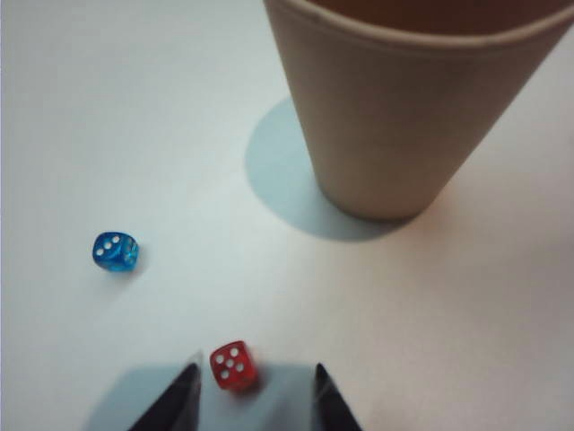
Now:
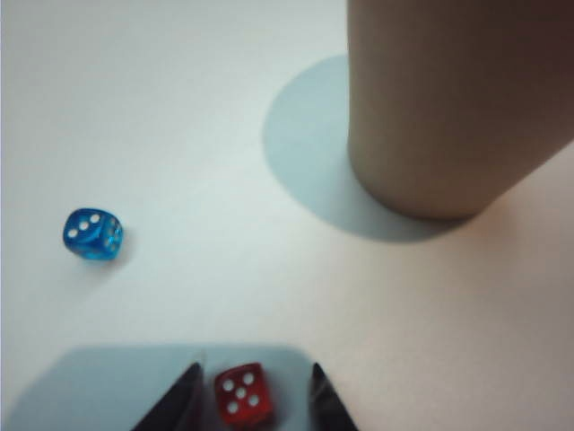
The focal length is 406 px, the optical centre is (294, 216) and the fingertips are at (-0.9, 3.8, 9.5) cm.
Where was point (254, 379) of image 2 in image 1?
[239, 352]
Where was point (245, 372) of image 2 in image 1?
[231, 348]
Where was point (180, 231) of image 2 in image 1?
[183, 244]
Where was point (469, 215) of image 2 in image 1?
[412, 214]
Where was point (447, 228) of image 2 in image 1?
[396, 226]
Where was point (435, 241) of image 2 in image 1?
[387, 239]
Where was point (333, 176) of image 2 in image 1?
[304, 192]
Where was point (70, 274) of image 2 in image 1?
[98, 284]
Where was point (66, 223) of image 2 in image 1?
[94, 244]
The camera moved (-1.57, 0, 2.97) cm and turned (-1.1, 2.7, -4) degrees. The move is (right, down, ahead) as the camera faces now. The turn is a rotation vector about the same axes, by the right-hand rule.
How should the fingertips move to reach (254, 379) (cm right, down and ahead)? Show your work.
In image 1: (239, 352)
Lens distortion: small
Corrected for the turn = (239, 352) rotated by (1.1, -2.7, 4) degrees = (211, 340)
Parallax in x = 211 - 254 = -43 px
Pixels from centre = 211 - 294 = -83 px
Depth = (focal length * move right - pixels from centre * move ahead) / parallax = (406 * (-1.57) - (-83) * 2.97) / (-43) = (-637.42 - (-246.51)) / (-43) = -390.91 / (-43) = 9.1 cm
Right of the camera = (x - centre x) * depth / focal length = (254 - 294) * 9.1 / 406 = -0.9 cm
Down from the camera = (y - centre y) * depth / focal length = (379 - 216) * 9.1 / 406 = 3.7 cm
Offset = (right, down, depth) - fingertips = (-0.9, 3.7, 9.1) - (-0.9, 3.8, 9.5) = (0.0, -0.1, -0.4) cm
Between the fingers? yes
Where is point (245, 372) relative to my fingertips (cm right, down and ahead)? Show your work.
In image 1: (231, 348)
Lens distortion: small
Corrected for the turn = (231, 348) rotated by (1.1, -2.7, 4) degrees = (203, 335)
Parallax in x = 203 - 245 = -42 px
Pixels from centre = 203 - 294 = -91 px
Depth = (focal length * move right - pixels from centre * move ahead) / parallax = (406 * (-1.57) - (-91) * 2.97) / (-42) = (-637.42 - (-270.27)) / (-42) = -367.15 / (-42) = 8.7 cm
Right of the camera = (x - centre x) * depth / focal length = (245 - 294) * 8.7 / 406 = -1.0 cm
Down from the camera = (y - centre y) * depth / focal length = (372 - 216) * 8.7 / 406 = 3.3 cm
Offset = (right, down, depth) - fingertips = (-1.0, 3.3, 8.7) - (-0.9, 3.8, 9.5) = (-0.1, -0.5, -0.8) cm
Between the fingers? yes
